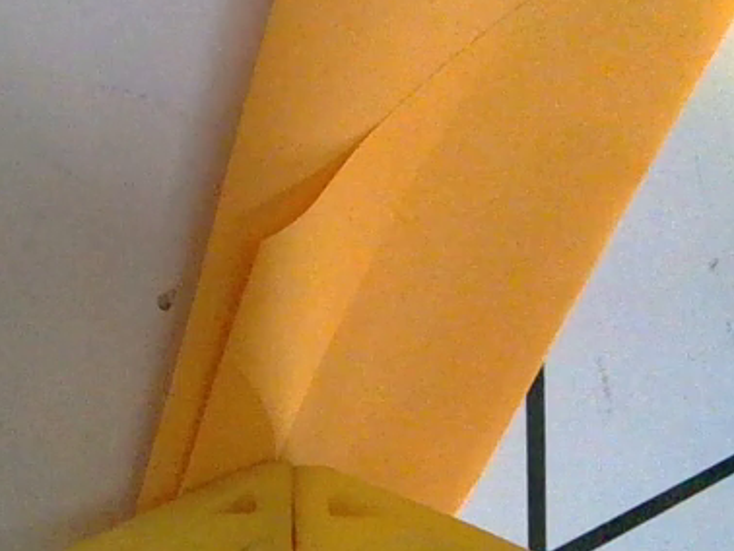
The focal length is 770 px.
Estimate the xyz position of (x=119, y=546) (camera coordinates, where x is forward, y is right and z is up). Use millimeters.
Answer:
(71, -23, -25)

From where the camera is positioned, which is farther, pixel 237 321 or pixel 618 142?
pixel 618 142

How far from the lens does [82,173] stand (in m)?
0.074

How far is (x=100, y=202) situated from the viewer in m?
0.076

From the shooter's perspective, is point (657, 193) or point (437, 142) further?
point (657, 193)

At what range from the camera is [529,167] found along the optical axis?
107mm

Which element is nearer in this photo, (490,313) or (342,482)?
(342,482)

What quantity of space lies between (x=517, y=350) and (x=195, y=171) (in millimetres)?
55

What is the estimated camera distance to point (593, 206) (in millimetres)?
116

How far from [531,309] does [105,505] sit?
63 mm

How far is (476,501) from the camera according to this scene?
0.117 meters

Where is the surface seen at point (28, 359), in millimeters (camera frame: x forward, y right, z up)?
(75, -34, -9)

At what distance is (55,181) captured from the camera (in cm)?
7.3

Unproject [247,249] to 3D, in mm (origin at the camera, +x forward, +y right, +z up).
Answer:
(86, -14, 3)

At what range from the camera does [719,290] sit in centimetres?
14.4

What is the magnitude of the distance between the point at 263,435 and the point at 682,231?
0.270 ft

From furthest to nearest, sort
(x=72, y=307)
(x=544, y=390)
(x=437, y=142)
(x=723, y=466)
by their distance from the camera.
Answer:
(x=723, y=466)
(x=544, y=390)
(x=437, y=142)
(x=72, y=307)

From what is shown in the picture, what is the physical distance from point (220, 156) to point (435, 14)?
3.3cm

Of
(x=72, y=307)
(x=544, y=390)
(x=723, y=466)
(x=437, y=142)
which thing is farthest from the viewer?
(x=723, y=466)

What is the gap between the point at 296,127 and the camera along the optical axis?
0.086 meters

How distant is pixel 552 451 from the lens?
0.410ft

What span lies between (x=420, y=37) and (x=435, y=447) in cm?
5.4

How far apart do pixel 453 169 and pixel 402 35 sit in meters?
0.019
